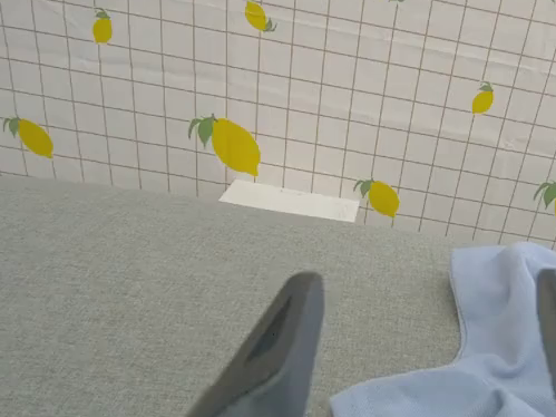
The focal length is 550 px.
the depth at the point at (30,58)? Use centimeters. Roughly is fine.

99 cm

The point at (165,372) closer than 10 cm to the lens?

no

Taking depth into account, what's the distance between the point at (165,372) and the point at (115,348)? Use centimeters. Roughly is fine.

3 cm

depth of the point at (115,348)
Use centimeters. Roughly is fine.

29 cm

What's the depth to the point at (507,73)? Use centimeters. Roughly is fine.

80 cm

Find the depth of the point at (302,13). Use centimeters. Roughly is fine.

85 cm

